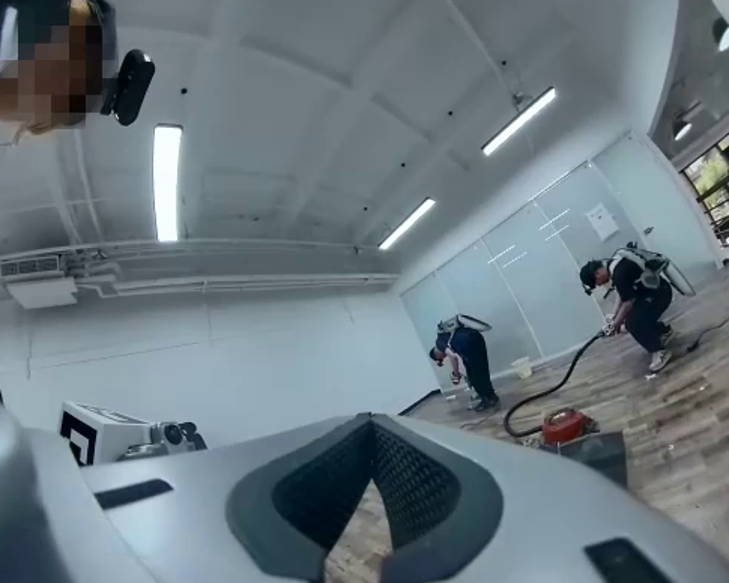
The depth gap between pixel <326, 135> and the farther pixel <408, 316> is 2.68 m.
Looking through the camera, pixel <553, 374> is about 2.42 m away.
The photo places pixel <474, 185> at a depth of 3.95 m.
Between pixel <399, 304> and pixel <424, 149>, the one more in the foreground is pixel <424, 149>.
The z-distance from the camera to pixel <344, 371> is 3.91 m.
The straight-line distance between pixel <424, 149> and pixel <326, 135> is 1.66 m.
